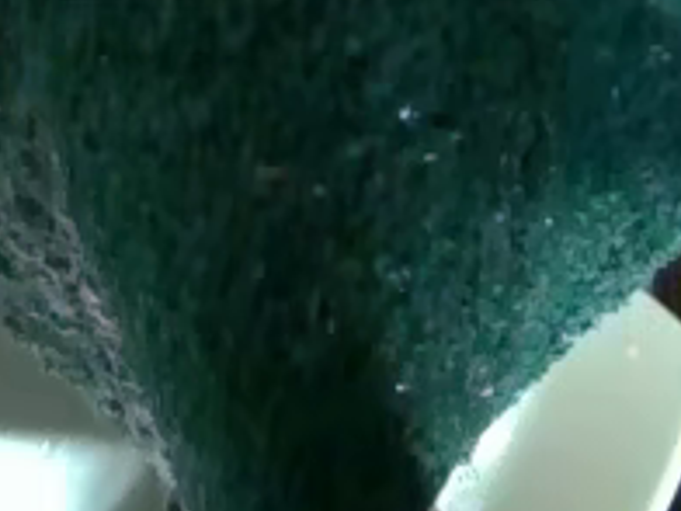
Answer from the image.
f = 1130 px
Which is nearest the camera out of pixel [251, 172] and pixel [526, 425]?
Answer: pixel [251, 172]
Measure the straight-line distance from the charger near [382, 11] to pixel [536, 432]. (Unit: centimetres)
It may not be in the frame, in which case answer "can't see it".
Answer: can't see it
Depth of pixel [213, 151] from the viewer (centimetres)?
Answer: 6.4 cm
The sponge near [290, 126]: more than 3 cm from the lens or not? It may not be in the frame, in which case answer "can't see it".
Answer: yes
